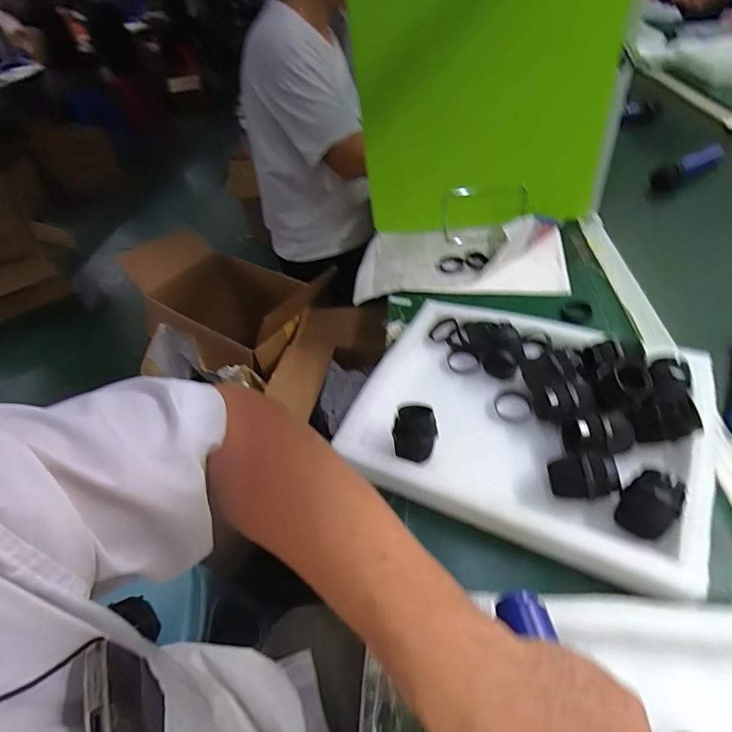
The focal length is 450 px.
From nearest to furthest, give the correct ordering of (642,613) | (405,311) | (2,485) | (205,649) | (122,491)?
1. (2,485)
2. (122,491)
3. (642,613)
4. (205,649)
5. (405,311)

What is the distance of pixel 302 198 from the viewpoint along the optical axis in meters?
1.163

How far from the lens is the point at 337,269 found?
39.80 inches

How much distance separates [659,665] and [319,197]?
113.9 centimetres

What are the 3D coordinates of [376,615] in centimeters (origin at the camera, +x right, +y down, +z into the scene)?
(0.5, 12.5, 22.3)

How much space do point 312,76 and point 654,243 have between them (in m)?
0.827

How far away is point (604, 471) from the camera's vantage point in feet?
1.376

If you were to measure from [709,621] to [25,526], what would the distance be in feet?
1.492

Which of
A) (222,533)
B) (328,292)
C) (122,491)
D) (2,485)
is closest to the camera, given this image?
(2,485)

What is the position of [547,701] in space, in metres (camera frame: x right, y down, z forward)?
(0.082, 0.152, 0.202)

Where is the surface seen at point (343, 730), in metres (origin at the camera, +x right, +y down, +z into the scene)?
(-0.024, 0.377, 0.460)

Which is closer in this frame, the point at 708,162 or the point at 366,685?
the point at 366,685

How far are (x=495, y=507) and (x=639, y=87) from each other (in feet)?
4.133

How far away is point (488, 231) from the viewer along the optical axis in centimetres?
86.7

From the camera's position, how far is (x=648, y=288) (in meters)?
0.928

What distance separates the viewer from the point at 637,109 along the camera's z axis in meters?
1.189

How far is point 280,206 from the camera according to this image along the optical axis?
118.8 centimetres

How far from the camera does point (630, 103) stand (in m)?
1.181

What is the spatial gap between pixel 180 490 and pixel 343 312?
32.14 inches

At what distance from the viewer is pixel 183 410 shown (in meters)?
0.277

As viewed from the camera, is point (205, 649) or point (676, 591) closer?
point (676, 591)

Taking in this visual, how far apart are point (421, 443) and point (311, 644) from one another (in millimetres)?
292

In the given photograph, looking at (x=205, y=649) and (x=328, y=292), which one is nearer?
(x=205, y=649)
